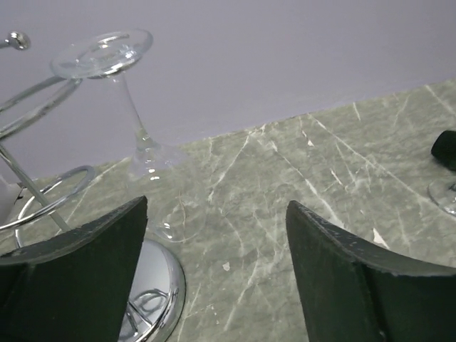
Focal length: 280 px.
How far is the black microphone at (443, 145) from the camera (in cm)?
38.2
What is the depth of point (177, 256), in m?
0.343
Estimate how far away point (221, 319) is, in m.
0.279
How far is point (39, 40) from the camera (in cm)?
39.9
